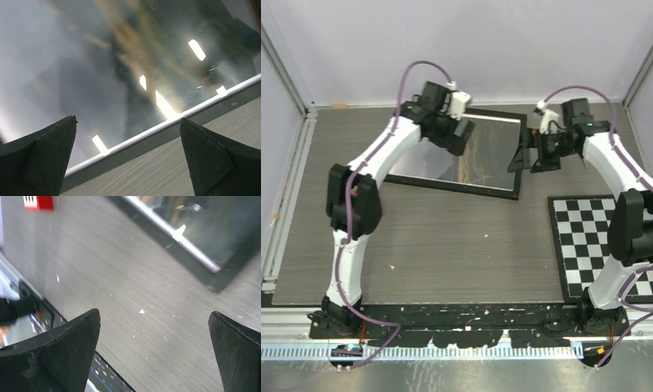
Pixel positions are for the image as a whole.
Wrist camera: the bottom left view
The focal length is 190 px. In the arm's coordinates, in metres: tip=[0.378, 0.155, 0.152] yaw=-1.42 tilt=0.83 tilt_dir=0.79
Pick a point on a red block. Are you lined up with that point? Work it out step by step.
Red block: pixel (38, 196)
Going straight down, the gripper lands at: (210, 284)
Offset right in the picture ≈ -0.373 m
Offset up in the picture ≈ 0.157 m
Picture right, in the arm's axes = (cos(yaw), sin(yaw)) = (cos(-1.42), sin(-1.42)) = (0.150, -0.989)
Picture up, in the arm's axes = (-sin(yaw), cos(yaw)) = (0.989, 0.150)
Move = offset right * picture right + offset up * picture up = -0.373 * (0.150, -0.989) + 0.157 * (0.989, 0.150) = (0.099, 0.392) m
Goal = tip + move = (0.378, 0.155) + (0.099, 0.392) = (0.477, 0.547) m
Length of the move = sqrt(0.099^2 + 0.392^2) = 0.404 m
Lined up (within 0.02 m)? 0.404 >= 0.02, so no
